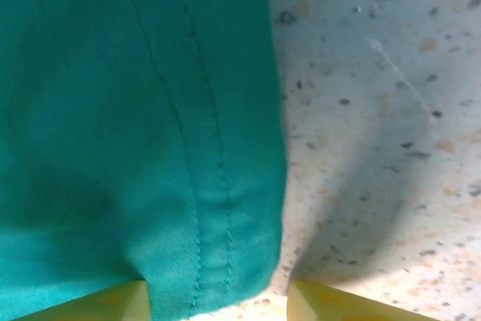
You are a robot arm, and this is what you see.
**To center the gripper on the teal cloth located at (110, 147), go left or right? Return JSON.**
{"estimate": "left"}

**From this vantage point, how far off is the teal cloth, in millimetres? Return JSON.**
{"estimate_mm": 62}

